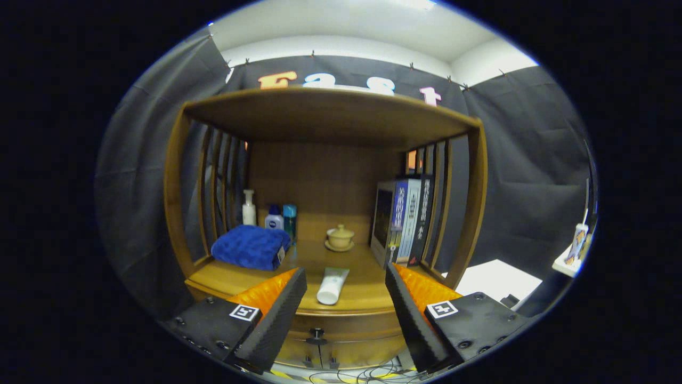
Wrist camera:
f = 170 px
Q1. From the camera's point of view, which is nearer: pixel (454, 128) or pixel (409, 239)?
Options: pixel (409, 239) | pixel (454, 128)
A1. pixel (454, 128)

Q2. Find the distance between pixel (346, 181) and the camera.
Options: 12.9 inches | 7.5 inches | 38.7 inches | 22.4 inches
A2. 22.4 inches

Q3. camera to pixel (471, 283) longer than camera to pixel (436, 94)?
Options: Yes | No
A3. No

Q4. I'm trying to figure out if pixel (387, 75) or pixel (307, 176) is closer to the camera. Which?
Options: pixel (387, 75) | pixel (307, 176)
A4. pixel (307, 176)

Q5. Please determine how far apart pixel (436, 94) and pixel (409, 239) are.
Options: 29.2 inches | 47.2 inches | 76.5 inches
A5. 47.2 inches

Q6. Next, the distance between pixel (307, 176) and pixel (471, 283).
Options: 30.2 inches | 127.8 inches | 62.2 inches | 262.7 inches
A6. 30.2 inches

